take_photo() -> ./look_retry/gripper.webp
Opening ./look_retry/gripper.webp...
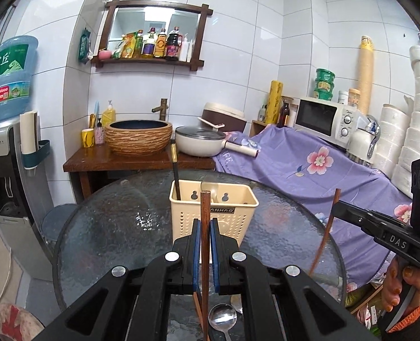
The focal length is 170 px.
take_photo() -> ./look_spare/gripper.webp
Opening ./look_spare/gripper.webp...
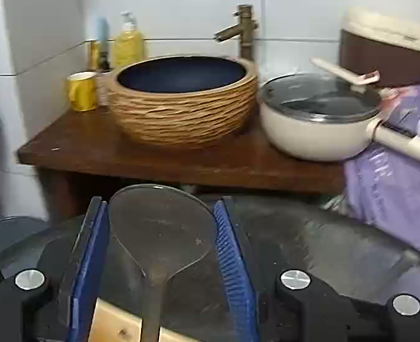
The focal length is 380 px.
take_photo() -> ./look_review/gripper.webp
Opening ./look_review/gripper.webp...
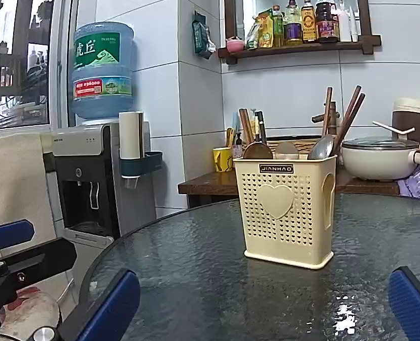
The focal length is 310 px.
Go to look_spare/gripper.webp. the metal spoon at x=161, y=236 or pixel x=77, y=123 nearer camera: The metal spoon at x=161, y=236
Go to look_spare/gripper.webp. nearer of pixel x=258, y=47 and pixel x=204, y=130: Pixel x=204, y=130
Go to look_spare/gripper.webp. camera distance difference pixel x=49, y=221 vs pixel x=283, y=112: 30.7 centimetres
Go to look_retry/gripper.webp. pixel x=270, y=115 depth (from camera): 125.0 centimetres
